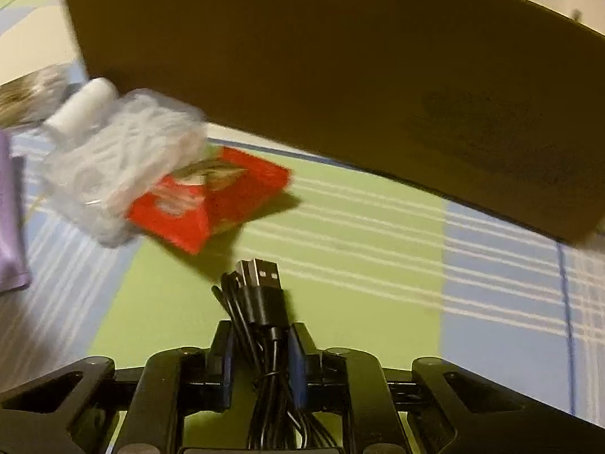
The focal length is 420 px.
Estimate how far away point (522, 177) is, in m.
0.18
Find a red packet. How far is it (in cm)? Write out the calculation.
Location: (207, 197)
Endpoints: (189, 165), (230, 227)
Size in pixels = √((230 − 189)² + (227 − 165)²) = 74 px
Actual size ≈ 3.5 cm
Depth = focal length × actual size / size in pixels = 420 × 3.5 / 74 = 19.9 cm
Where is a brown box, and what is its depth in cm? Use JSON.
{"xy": [431, 45], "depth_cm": 15.3}
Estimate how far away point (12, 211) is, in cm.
20.3
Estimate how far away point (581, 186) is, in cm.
16.5
